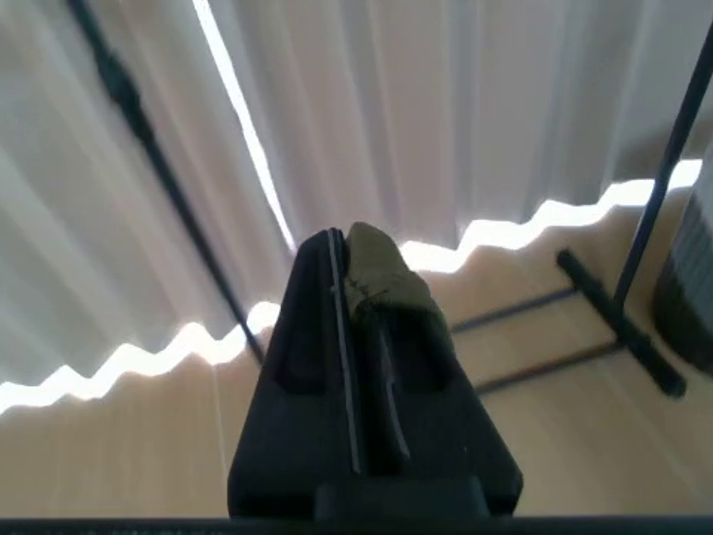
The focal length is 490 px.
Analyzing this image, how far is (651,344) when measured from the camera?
3.421ft

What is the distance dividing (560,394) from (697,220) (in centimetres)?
40.4

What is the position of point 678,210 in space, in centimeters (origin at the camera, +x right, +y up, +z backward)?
(74.5, 13.4, -120.4)

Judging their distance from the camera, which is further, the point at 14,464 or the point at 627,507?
the point at 14,464

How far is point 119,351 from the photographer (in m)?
1.19

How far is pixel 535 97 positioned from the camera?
1010 mm

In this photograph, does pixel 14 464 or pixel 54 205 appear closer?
pixel 54 205

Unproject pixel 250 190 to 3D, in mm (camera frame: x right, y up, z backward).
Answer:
(-212, 153, -950)

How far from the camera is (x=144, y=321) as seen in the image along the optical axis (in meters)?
1.15

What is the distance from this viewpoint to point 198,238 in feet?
2.06

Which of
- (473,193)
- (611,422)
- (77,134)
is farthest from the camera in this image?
(473,193)

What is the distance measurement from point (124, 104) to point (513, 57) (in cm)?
74.3

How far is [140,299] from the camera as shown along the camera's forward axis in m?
1.10

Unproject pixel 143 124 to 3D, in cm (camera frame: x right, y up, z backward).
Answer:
(-22.5, 15.2, -49.2)

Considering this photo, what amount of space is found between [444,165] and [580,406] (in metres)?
0.56

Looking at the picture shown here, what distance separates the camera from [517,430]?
0.99 m

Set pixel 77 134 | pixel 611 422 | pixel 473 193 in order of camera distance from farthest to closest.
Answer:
pixel 473 193, pixel 611 422, pixel 77 134

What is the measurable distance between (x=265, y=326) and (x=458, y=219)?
54.5 cm

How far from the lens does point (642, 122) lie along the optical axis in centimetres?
115.1

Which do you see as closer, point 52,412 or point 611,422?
point 611,422

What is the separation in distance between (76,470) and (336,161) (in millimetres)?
922

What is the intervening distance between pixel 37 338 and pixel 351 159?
32.77 inches

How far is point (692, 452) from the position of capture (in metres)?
0.93
